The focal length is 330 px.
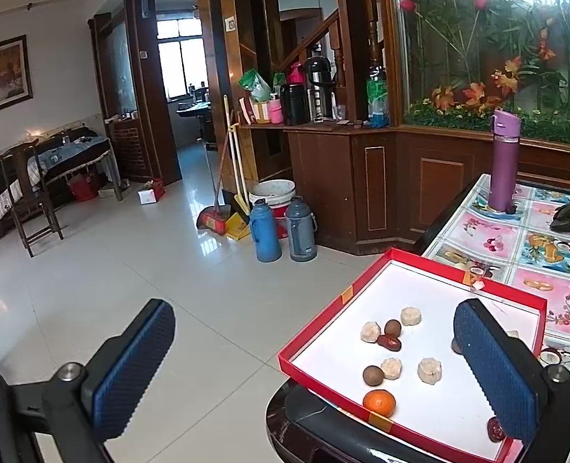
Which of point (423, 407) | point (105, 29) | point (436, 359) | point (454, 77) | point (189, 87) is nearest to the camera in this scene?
point (423, 407)

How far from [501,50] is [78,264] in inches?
117.46

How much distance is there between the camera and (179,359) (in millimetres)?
1343

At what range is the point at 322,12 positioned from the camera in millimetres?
4780

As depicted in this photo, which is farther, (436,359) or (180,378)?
(180,378)

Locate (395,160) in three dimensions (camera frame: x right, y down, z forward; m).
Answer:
(0.575, -0.370, 1.641)

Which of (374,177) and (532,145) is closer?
(532,145)

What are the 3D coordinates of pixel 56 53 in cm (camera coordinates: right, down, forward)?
(-334.8, -241.6, 337.3)

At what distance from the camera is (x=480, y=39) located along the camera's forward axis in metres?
1.120

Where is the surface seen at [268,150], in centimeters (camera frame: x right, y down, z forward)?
(-12.4, -56.9, 229.5)

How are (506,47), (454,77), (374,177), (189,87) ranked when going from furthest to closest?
1. (189,87)
2. (374,177)
3. (454,77)
4. (506,47)

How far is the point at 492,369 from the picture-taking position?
76 mm

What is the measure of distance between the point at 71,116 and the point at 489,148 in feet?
16.292

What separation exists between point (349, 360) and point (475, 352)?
0.293 m

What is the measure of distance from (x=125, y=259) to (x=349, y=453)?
2.275 metres

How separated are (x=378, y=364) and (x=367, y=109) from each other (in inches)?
62.38

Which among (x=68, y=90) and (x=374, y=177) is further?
(x=68, y=90)

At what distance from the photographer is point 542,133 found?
112.3 centimetres

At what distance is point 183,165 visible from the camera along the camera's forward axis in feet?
13.667

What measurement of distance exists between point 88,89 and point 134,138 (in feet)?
4.922

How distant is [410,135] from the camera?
151.7 centimetres

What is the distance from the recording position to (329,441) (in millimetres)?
281

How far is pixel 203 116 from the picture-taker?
4.431 metres
